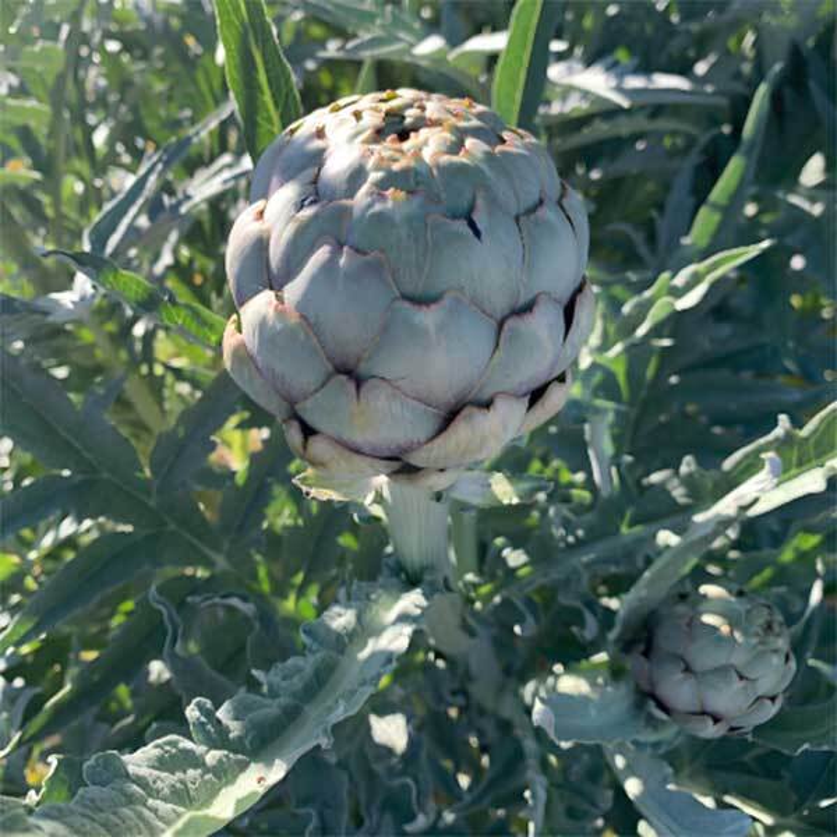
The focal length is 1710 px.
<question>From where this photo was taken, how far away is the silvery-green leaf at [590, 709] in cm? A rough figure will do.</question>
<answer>61 cm</answer>
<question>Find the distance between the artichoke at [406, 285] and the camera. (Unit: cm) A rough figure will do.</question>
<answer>48 cm</answer>
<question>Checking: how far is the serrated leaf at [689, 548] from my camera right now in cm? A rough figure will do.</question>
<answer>59 cm</answer>
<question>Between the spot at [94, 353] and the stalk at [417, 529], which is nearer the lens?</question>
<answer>the stalk at [417, 529]</answer>
